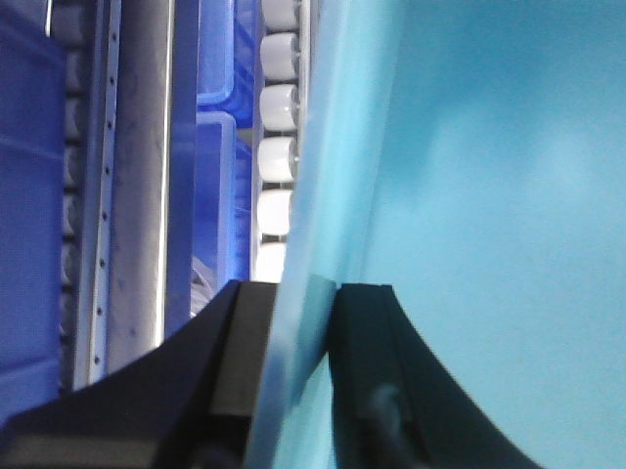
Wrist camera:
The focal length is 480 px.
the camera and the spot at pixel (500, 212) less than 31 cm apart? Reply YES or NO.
YES
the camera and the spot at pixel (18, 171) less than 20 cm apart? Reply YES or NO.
NO
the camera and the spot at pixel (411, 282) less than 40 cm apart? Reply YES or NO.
YES
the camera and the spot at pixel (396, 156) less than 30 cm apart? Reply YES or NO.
YES
